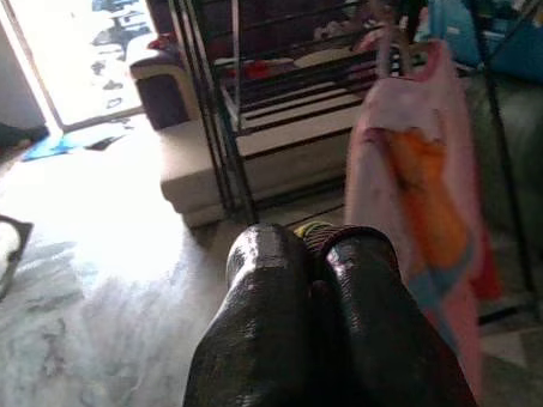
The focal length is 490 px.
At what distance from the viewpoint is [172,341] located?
1170mm

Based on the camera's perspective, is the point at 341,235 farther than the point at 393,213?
No

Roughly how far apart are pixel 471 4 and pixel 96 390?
3.771ft

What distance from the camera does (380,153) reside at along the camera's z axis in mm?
333

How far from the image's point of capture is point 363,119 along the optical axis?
33.7 cm

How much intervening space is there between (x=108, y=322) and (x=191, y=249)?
0.340 meters

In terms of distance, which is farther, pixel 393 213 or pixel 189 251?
pixel 189 251

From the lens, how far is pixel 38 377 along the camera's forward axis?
3.774 ft

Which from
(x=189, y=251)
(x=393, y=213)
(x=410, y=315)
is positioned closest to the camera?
(x=410, y=315)

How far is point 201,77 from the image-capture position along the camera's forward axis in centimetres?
111.0

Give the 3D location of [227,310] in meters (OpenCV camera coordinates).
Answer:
(-0.006, 0.016, 0.070)

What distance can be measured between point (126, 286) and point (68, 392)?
36.6 cm

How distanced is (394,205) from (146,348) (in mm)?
975

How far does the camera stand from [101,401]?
1.050m

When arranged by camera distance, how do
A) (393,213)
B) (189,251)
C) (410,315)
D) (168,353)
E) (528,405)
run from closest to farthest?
(410,315), (393,213), (528,405), (168,353), (189,251)

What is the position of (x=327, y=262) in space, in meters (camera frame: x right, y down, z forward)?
(0.010, 0.010, 0.082)

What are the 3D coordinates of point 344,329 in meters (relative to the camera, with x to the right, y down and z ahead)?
(0.010, 0.018, 0.066)

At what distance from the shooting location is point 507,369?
3.063ft

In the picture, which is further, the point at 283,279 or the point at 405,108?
the point at 405,108

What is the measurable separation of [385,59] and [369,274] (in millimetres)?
327

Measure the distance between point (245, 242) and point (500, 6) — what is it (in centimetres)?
122.1

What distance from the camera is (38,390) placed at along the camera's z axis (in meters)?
1.115

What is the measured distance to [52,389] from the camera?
3.644ft
